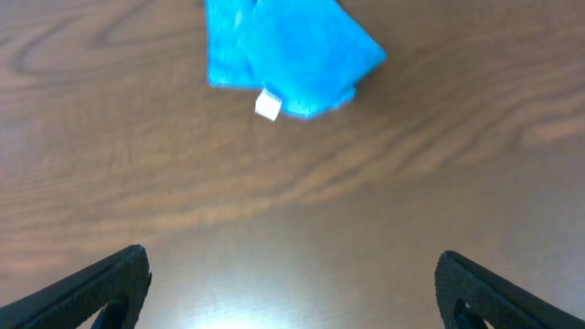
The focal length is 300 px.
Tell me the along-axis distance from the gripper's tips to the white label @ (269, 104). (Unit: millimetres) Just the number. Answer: 196
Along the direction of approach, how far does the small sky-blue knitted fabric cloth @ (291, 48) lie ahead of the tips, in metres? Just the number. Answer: 0.225
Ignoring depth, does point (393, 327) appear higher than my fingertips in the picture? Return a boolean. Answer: false
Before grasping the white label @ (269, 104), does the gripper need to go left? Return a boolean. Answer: true
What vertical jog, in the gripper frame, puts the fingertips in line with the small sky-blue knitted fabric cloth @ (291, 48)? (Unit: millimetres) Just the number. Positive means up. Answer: 54
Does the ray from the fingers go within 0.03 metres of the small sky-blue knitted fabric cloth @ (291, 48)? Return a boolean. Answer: false
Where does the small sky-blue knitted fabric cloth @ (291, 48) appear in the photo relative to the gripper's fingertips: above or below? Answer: above
